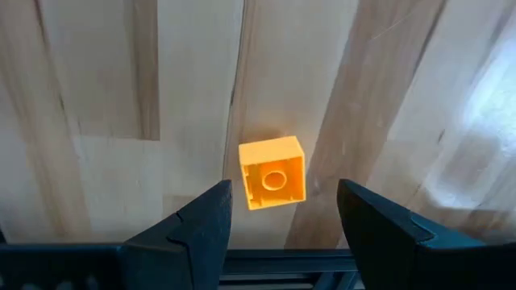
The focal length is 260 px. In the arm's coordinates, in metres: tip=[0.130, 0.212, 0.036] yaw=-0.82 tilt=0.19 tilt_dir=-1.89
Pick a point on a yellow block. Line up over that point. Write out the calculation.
Yellow block: pixel (272, 173)
Spot straight below the gripper: (278, 154)
Error right in the image ~ -0.002 m
Error up in the image ~ -0.011 m
Image right, in the arm's axes = (cos(yaw), sin(yaw)) = (cos(-0.82), sin(-0.82)) = (0.682, -0.731)
Image up, in the arm's axes = (-sin(yaw), cos(yaw)) = (0.731, 0.682)
Move = error right * image right + error up * image up = -0.002 * (0.682, -0.731) + (-0.011) * (0.731, 0.682) = (-0.009, -0.006) m
Target = tip + move = (0.130, 0.212) + (-0.009, -0.006) = (0.121, 0.206) m
Distance to move = sqrt((-0.009)**2 + (-0.006)**2) = 0.011 m
Lined up already (within 0.02 m)? 0.011 < 0.02, so yes
